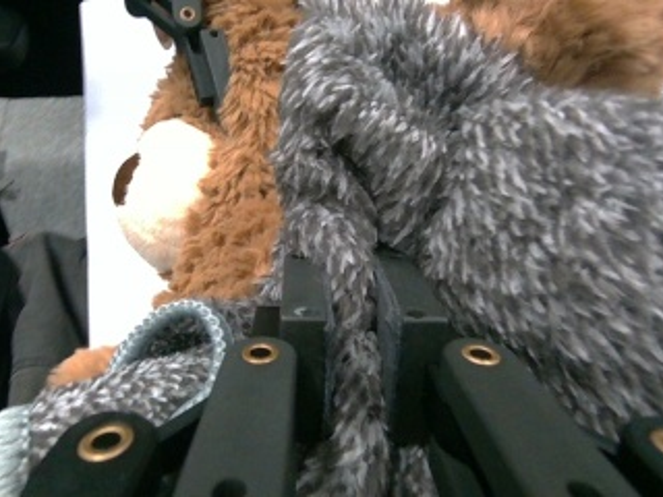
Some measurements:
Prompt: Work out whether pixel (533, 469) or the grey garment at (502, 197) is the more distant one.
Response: When pixel (533, 469) and the grey garment at (502, 197) are compared by camera distance, the farther is the grey garment at (502, 197).

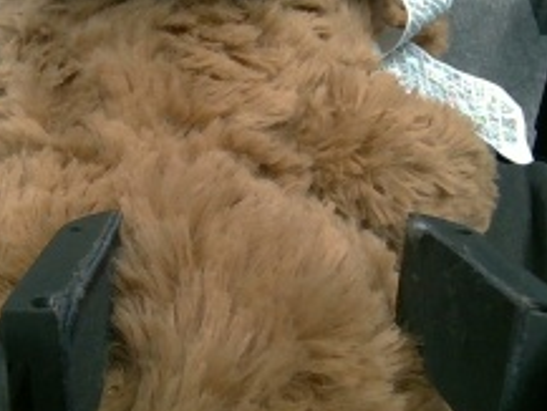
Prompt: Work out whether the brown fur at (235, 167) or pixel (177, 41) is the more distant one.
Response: When the brown fur at (235, 167) and pixel (177, 41) are compared by camera distance, the farther is pixel (177, 41).

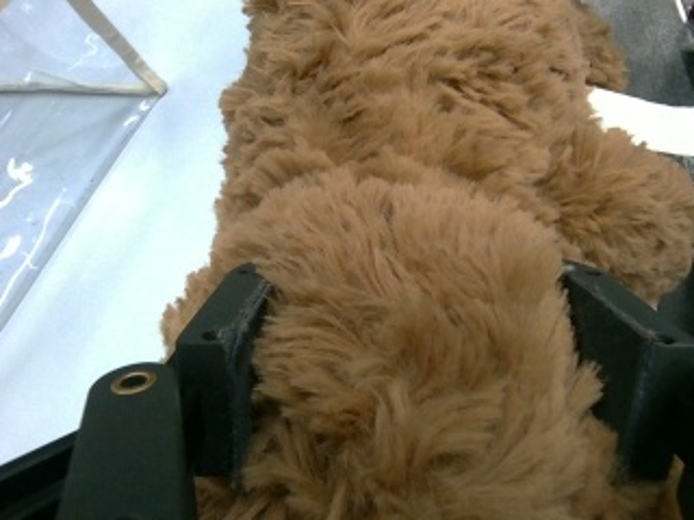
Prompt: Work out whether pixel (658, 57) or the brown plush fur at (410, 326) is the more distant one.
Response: When pixel (658, 57) and the brown plush fur at (410, 326) are compared by camera distance, the farther is pixel (658, 57).

